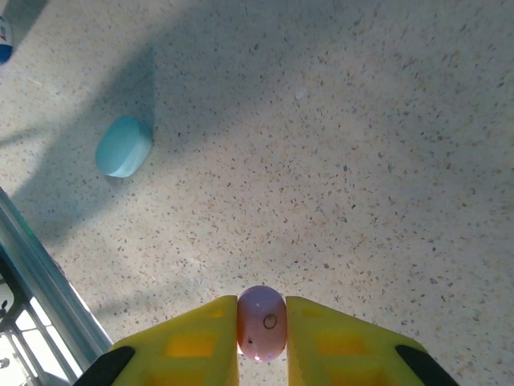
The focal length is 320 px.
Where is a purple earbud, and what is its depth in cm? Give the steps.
Pixel: (262, 328)
Edges: (261, 285), (261, 360)
Apparent span = 360 - 285 = 75 px
True span ≈ 2.1 cm
Depth = focal length * true span / apparent span = 320 * 2.1 / 75 = 9.0 cm
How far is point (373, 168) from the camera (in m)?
0.231
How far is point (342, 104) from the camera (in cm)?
24.5
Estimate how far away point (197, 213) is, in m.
0.278
